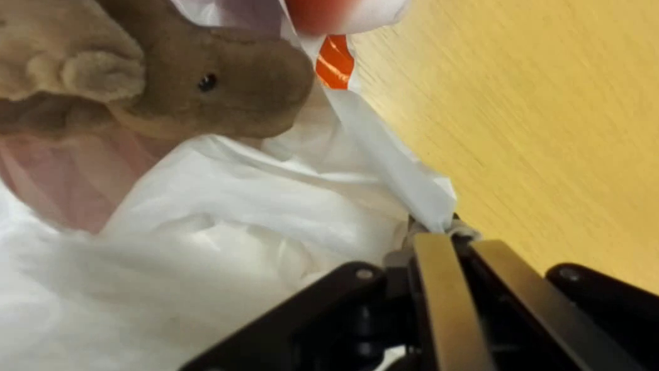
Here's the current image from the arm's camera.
[request] How far does the spot at x=561, y=47 sit from the spot at x=445, y=150 in inches? Roughly is fine. Format: JSON
[reply] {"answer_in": 4}
[request] Is the distance from the camera to the spot at x=304, y=168 smaller than the distance from the camera to the spot at x=623, y=10? Format: JSON
[reply] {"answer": true}
[request] From the camera's point of view, which is nearer: the spot at x=630, y=239 or the spot at x=445, y=150? Format: JSON
[reply] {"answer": "spot at x=445, y=150"}
